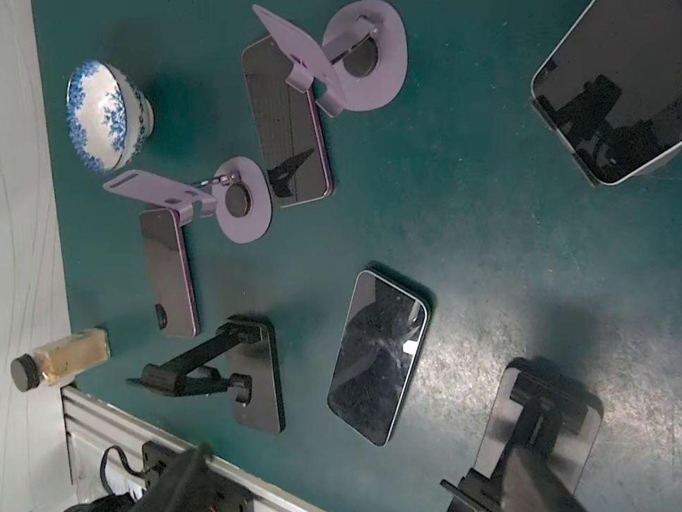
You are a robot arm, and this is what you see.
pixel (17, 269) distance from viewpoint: 71 cm
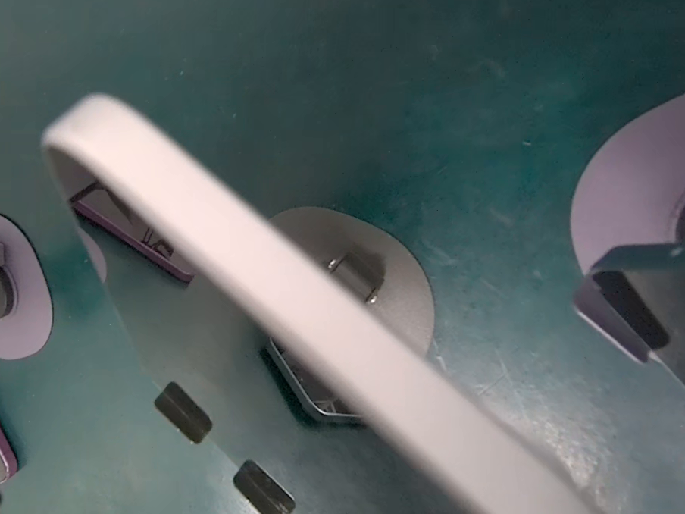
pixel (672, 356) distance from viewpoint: 14 cm
